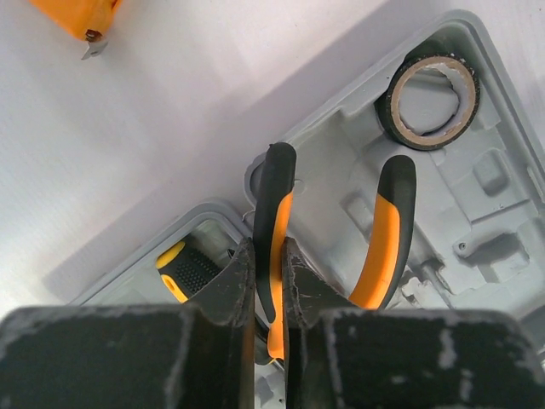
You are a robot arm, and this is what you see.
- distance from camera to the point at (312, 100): 158 mm.
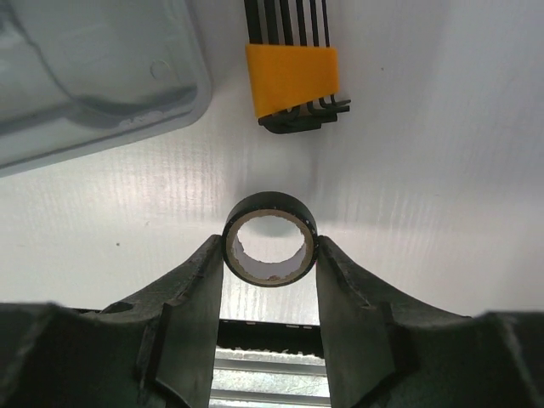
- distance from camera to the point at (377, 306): 74 mm.
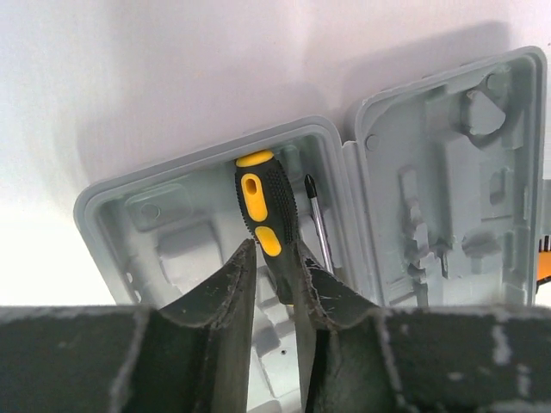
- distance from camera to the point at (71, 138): 143 mm.
